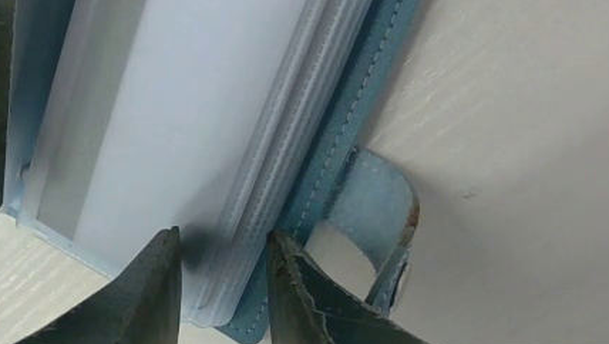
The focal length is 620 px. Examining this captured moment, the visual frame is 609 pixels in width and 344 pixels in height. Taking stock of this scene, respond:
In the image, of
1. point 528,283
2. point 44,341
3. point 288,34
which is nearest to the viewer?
point 44,341

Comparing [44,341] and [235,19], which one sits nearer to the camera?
[44,341]

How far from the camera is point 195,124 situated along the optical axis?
14.1cm

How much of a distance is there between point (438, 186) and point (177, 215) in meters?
0.063

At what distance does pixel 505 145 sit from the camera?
14.5 centimetres

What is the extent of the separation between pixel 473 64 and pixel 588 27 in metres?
0.023

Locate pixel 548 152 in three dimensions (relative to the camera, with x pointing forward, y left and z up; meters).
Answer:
(0.144, -0.053, 0.004)

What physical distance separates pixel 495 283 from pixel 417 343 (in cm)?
7.7

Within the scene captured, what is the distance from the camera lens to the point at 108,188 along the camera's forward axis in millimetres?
151

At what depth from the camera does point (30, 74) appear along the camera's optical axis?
14.4cm

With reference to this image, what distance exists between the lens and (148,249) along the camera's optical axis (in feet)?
0.408

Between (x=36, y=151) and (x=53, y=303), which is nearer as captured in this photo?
(x=36, y=151)

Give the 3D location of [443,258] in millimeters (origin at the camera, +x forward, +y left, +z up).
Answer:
(154, -33, -21)

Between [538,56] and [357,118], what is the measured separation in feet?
0.133

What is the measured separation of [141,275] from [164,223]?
0.141 ft

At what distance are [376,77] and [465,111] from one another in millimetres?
22

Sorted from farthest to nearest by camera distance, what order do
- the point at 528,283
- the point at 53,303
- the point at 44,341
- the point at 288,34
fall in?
the point at 53,303, the point at 528,283, the point at 288,34, the point at 44,341

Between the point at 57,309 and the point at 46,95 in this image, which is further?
the point at 57,309

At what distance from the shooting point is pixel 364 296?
0.159m

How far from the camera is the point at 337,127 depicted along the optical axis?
14.7 centimetres

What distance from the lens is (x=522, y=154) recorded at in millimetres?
145

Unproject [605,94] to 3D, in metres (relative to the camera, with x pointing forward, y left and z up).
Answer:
(0.139, -0.063, 0.016)

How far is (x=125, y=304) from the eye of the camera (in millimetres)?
92
